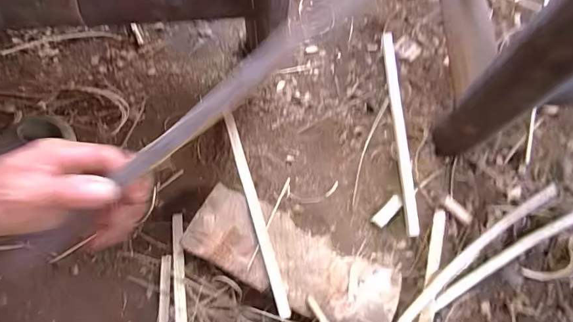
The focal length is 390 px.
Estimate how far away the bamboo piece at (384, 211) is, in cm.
59.1
